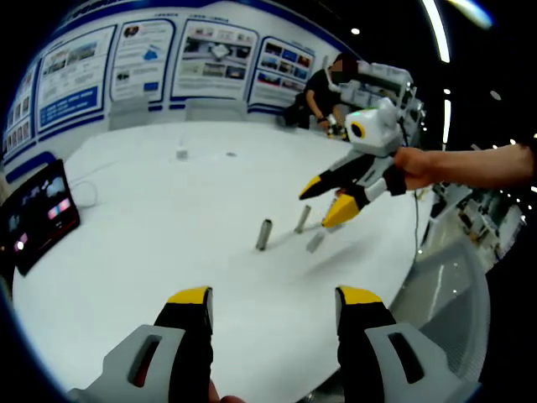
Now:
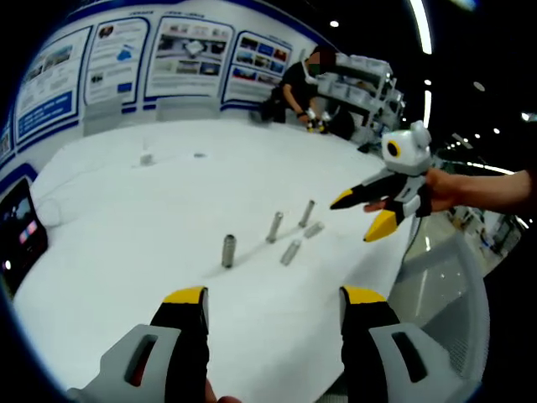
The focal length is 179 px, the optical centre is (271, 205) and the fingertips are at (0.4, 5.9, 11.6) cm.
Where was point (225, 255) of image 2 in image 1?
[261, 238]
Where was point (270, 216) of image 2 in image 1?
[298, 211]
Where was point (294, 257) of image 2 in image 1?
[318, 246]
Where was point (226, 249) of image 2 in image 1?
[263, 232]
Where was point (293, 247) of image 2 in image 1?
[317, 238]
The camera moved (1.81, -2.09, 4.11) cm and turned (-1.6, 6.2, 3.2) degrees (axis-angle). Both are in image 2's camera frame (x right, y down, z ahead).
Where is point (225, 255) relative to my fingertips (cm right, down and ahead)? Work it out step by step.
Same point in image 1: (261, 238)
Lens distortion: too large to triangulate
Estimated depth: about 21.8 cm
Right of the camera: about -5.9 cm
Down from the camera: about 6.4 cm
Offset = (right, down, depth) - fingertips = (-5.9, 6.4, 21.8) - (0.4, 5.9, 11.6) = (-6.3, 0.5, 10.2) cm
If I closed now, would that point be between the fingertips? no
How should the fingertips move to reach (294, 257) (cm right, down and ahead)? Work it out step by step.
Same point in image 1: (318, 246)
Lens distortion: small
With the camera's turn undone = (318, 246) rotated by (1.6, -6.2, -3.2) degrees = (300, 238)
Shift in y = 238 - 257 = -19 px
Pixels from centre = 238 - 205 = 33 px
Depth = (focal length * move down - pixels from centre * move ahead) / shift = (179 * (-2.09) - 33 * 4.11) / (-19) = (-374.11 - 135.63) / (-19) = -509.74 / (-19) = 26.8 cm
Right of the camera: about 3.6 cm
Down from the camera: about 8.0 cm
Offset = (right, down, depth) - fingertips = (3.6, 8.0, 26.8) - (0.4, 5.9, 11.6) = (3.2, 2.1, 15.2) cm
If I closed now, would that point be between the fingertips? no
